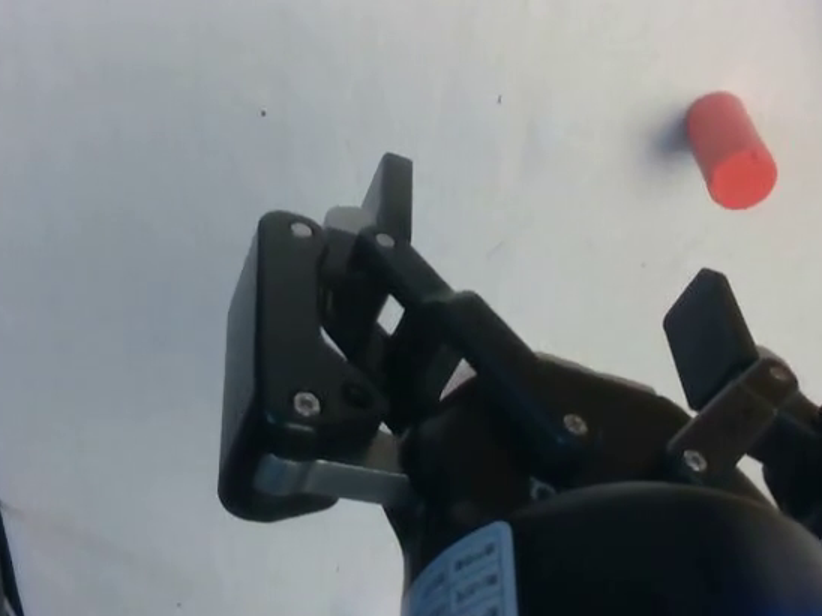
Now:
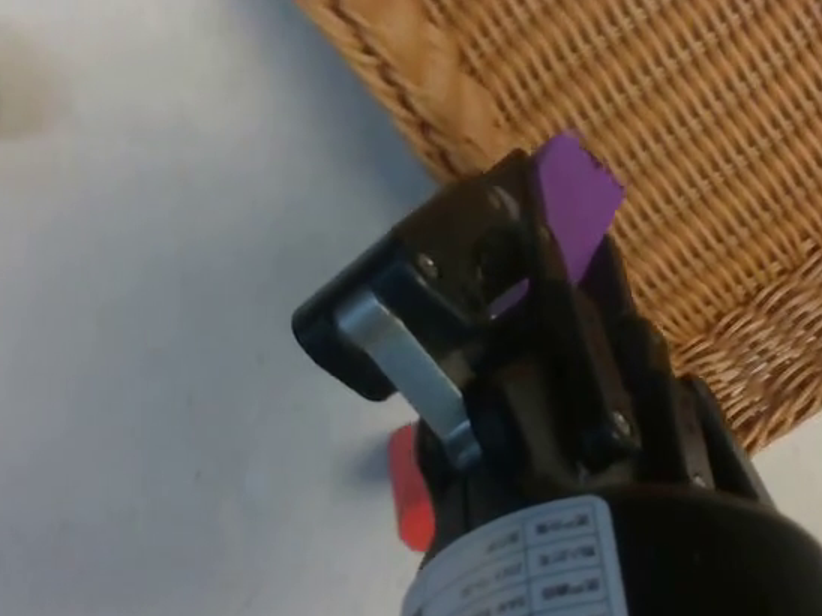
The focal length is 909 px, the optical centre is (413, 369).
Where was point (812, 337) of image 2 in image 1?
out of view
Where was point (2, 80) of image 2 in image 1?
out of view
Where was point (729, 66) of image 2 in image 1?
out of view
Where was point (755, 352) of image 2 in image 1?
out of view
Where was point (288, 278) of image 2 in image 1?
out of view
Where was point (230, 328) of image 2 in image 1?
out of view
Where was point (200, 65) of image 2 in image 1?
out of view
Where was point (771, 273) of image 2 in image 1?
out of view
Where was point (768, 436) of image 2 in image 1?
out of view
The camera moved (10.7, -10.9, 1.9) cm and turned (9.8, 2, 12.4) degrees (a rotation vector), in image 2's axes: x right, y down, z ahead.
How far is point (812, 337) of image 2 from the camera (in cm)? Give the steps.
In image 1: out of view, so can't triangulate
Depth ≈ 38.5 cm
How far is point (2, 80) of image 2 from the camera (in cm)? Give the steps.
In image 1: out of view, so can't triangulate
Depth ≈ 33.5 cm
